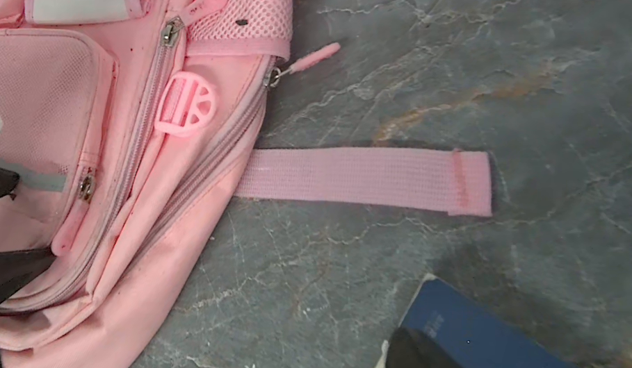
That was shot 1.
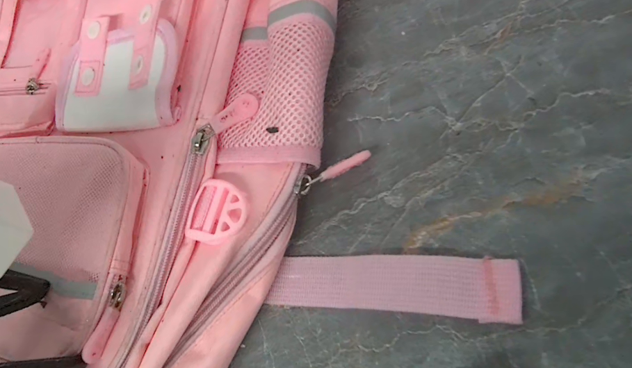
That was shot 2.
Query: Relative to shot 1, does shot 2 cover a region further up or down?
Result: Up
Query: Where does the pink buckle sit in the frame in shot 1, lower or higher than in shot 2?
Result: Higher
